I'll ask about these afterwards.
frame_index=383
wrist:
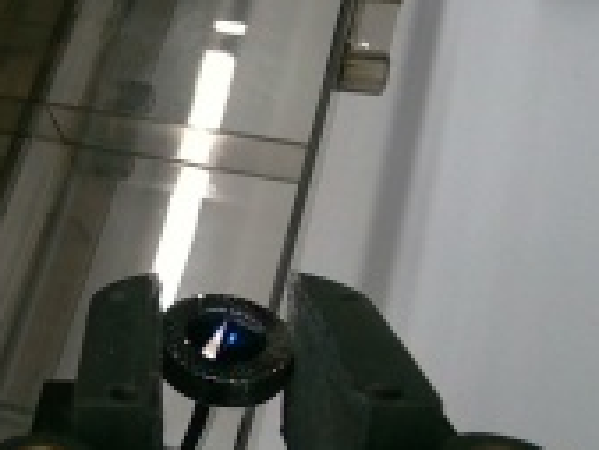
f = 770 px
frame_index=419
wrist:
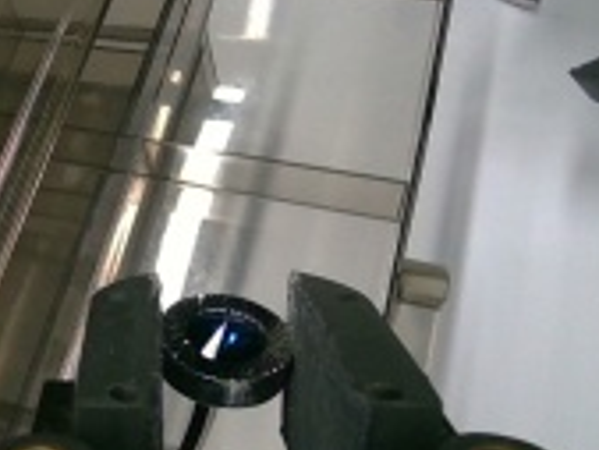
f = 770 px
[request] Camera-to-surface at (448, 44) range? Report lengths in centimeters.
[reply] Relative to the camera, the surface at (448, 44) sits at a depth of 30.8 centimetres.
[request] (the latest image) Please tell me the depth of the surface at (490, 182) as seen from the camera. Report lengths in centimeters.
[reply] The depth of the surface at (490, 182) is 27.9 centimetres.
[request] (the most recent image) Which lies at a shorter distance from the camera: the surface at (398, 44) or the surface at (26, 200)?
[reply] The nearer to the camera, of the surface at (398, 44) and the surface at (26, 200), is the surface at (26, 200).
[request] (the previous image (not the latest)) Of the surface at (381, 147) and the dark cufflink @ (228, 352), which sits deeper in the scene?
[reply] Of the surface at (381, 147) and the dark cufflink @ (228, 352), the camera is farther from the surface at (381, 147).
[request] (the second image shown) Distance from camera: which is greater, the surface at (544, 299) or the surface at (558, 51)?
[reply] Of the surface at (544, 299) and the surface at (558, 51), the one farther from the camera is the surface at (558, 51).
